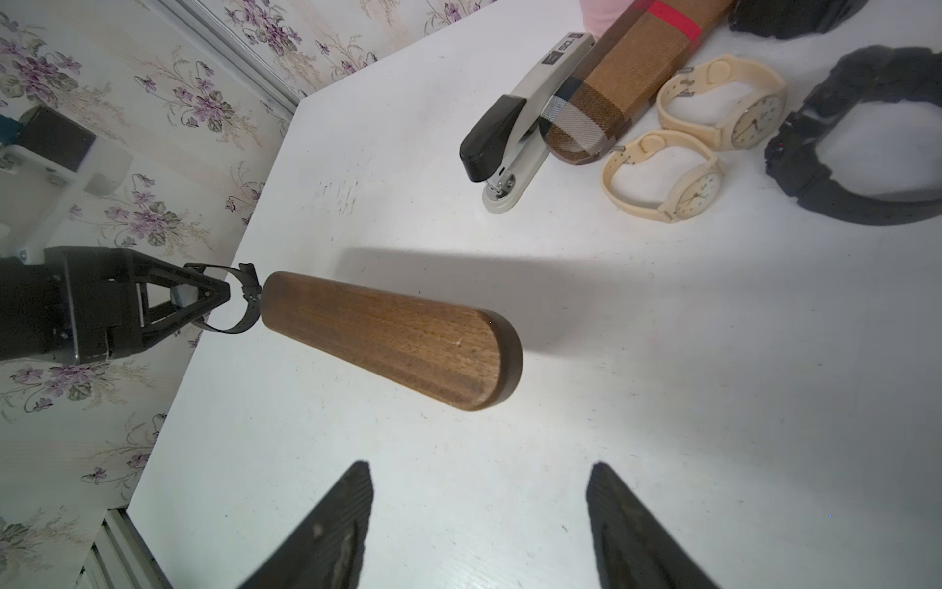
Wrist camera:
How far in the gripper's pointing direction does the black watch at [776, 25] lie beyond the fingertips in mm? 196
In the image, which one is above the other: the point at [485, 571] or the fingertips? the fingertips
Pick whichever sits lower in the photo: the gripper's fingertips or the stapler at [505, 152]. the gripper's fingertips
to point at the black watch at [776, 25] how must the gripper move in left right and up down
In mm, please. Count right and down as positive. (190, -136)
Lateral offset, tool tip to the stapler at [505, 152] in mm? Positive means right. 23
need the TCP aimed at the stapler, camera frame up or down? up
